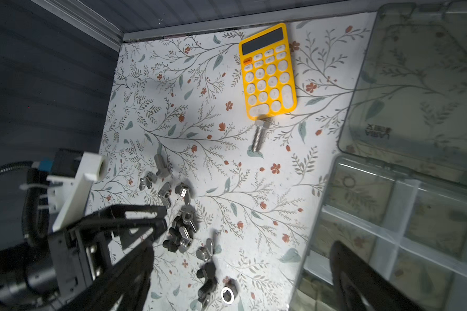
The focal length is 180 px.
<question>left/right + up/down from the tool axis to the yellow calculator
[cm]</question>
<answer>4.4 centimeters to the right; 8.1 centimeters up</answer>
<question>Are you pointing at the silver screw near <262, 125> closely enough that the miss is under 2 centimeters? True or false?</question>
<answer>false</answer>
<question>Where along the depth axis is the yellow calculator, counting from the camera in cm?</question>
<answer>30.1 centimeters</answer>
<question>How far past the fingertips, in the pointing direction, is the silver screw near <262, 125> in cm?</question>
<answer>21.3 centimeters</answer>
